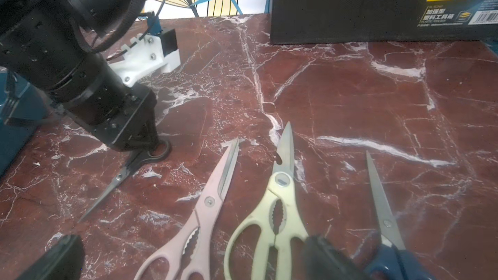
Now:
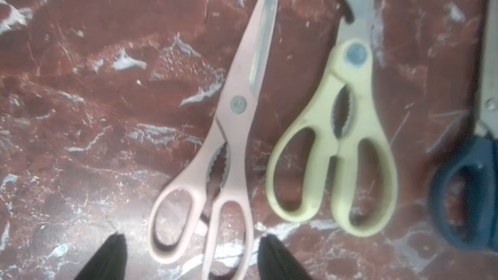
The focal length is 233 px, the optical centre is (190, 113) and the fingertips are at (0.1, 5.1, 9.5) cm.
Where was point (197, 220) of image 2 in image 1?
out of view
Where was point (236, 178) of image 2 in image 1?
[202, 252]
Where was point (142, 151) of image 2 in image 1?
[144, 228]
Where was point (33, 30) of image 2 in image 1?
[108, 153]
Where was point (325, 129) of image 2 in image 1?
[265, 224]
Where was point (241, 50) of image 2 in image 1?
[214, 172]
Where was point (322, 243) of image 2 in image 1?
out of view
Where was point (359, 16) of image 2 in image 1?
[285, 161]
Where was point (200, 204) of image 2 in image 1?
[173, 271]
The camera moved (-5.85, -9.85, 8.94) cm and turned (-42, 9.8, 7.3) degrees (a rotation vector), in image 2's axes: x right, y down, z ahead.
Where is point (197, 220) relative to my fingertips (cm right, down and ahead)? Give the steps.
In image 1: out of view, so can't triangulate
Depth by eye: about 16.4 cm
Right of the camera: about 0.5 cm
Down from the camera: about 7.0 cm
Offset = (right, down, depth) - fingertips = (0.5, 7.0, 16.4) - (0.1, 5.1, 9.5) = (0.4, 1.9, 6.9) cm
Would closing now pinch that exact spot? no
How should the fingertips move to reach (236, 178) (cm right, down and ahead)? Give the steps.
In image 1: (202, 252)
Lens distortion: small
Corrected for the turn = (202, 252) rotated by (42, -9.8, -7.3) degrees = (166, 67)
Shift in y = 67 - 178 = -111 px
Pixels from centre = 67 - 113 = -46 px
Depth = (focal length * move down - pixels from centre * move ahead) / shift = (233 * (-9.85) - (-46) * 8.94) / (-111) = (-2295.05 - (-411.24)) / (-111) = -1883.81 / (-111) = 17.0 cm
Right of the camera: about 3.4 cm
Down from the camera: about 4.4 cm
Offset = (right, down, depth) - fingertips = (3.4, 4.4, 17.0) - (0.1, 5.1, 9.5) = (3.3, -0.7, 7.5) cm
Would closing now pinch that exact spot? no
